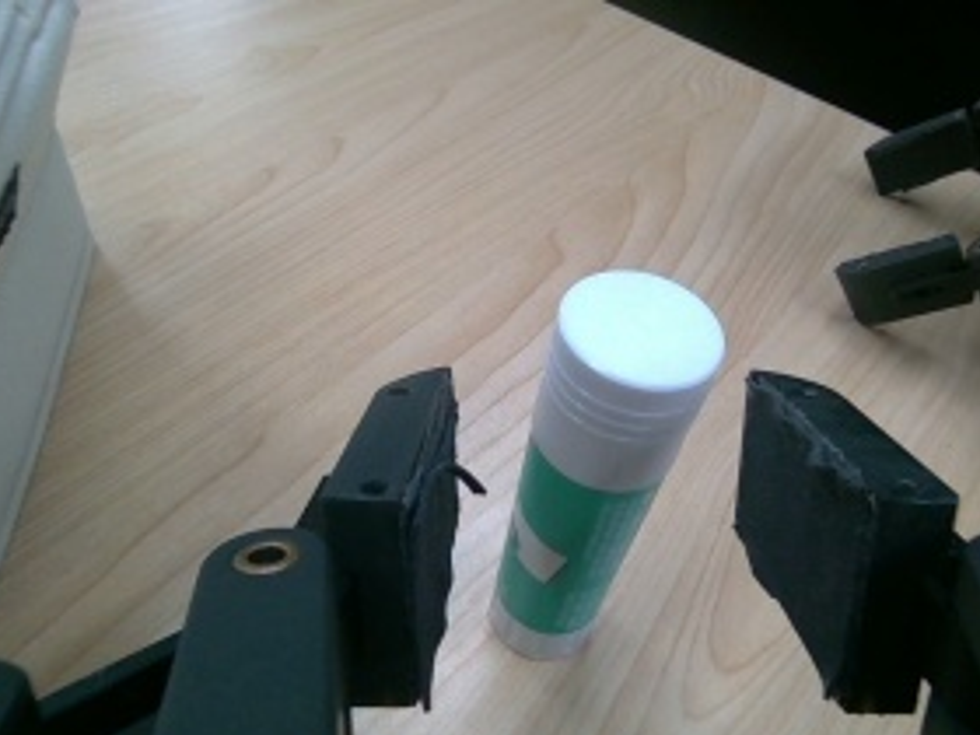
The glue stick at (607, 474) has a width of 2.2 cm.
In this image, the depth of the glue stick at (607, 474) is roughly 12.0 cm.
